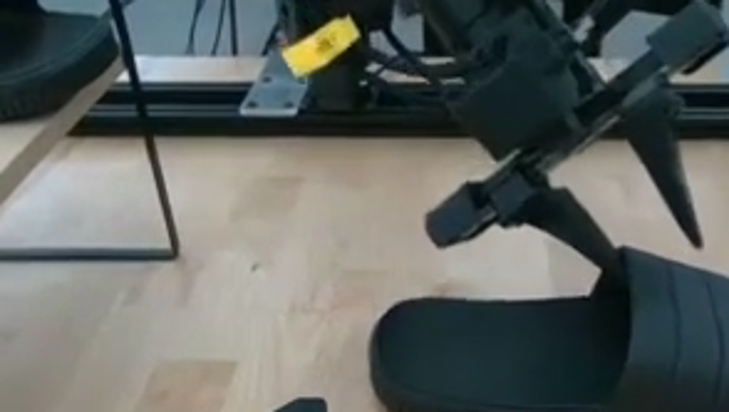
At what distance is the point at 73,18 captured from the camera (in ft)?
1.486

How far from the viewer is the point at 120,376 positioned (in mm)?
482

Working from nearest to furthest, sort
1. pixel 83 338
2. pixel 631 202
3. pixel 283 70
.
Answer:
pixel 83 338 < pixel 631 202 < pixel 283 70

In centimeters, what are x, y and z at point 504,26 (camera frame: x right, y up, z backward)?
(6.6, 8.3, -38.1)

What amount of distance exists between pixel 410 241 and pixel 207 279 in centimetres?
14.2

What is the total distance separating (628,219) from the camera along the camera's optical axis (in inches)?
22.77

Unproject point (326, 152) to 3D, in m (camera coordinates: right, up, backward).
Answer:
(-0.030, 0.044, -0.708)

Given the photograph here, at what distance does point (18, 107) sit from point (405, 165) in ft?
1.099

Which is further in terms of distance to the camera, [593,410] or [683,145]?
[683,145]

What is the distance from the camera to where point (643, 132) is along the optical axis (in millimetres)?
376

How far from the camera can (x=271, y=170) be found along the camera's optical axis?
688 mm

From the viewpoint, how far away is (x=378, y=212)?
616 mm

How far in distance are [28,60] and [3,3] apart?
0.042 m

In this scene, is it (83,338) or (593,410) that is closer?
(593,410)

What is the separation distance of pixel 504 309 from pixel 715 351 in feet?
0.395

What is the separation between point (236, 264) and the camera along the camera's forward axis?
0.573 meters

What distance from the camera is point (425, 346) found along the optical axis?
427 millimetres

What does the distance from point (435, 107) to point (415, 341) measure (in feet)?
1.088

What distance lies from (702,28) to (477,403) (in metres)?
0.205

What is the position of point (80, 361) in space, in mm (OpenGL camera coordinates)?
(-168, -94, -499)

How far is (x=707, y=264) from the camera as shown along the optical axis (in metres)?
0.518

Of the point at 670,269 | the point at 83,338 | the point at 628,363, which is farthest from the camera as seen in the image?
the point at 83,338
